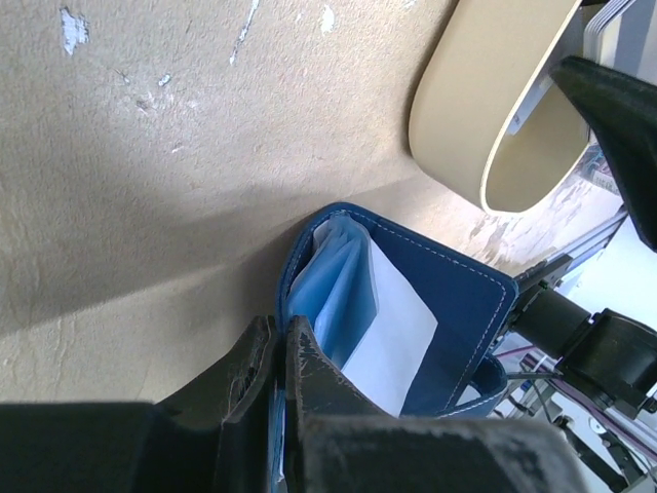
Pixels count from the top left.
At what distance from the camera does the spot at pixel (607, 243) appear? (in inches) 28.0
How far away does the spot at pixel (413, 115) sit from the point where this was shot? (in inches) 7.1
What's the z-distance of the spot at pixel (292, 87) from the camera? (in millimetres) 136
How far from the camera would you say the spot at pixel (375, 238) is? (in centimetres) 17.6
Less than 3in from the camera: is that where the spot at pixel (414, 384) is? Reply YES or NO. NO.
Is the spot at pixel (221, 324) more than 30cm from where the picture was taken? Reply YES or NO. NO.
